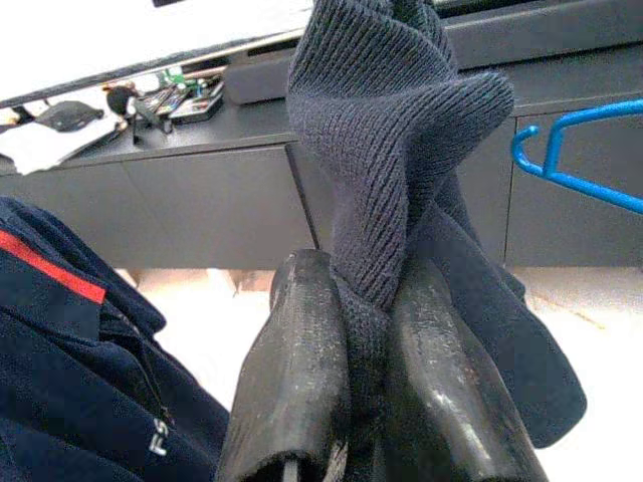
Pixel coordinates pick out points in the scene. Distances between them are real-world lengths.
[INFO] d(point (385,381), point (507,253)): 74.8 centimetres
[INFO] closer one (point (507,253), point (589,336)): point (507,253)
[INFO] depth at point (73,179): 90.9 centimetres
